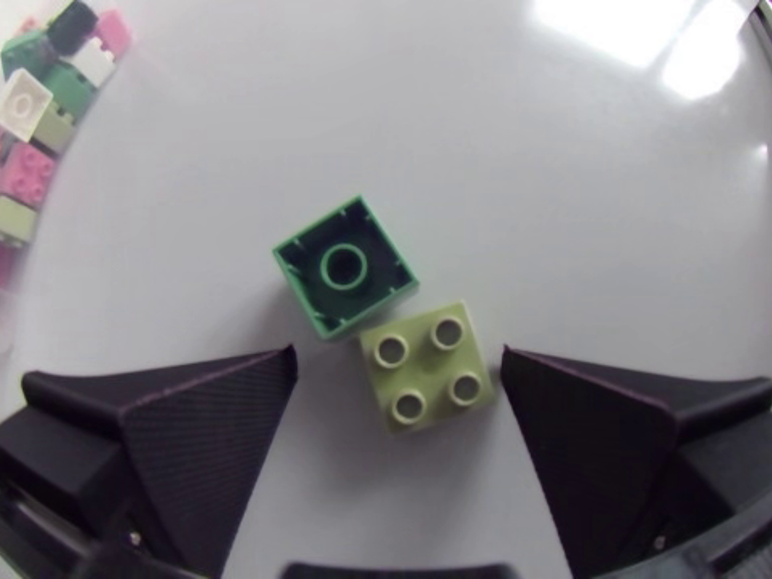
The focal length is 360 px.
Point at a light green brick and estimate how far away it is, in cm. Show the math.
Position in the image: (428, 369)
Opposite edges: (371, 386), (479, 349)
Size in pixels = sqrt((479 - 371)^2 + (386 - 349)^2) = 114 px
Real size: about 3.1 cm
Distance from the camera = focal length * real size / size in pixels = 360 * 3.1 / 114 = 9.8 cm
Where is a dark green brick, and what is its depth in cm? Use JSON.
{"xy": [346, 266], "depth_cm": 10.8}
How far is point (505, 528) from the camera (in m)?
0.100
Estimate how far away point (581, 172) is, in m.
0.129
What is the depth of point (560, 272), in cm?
12.1
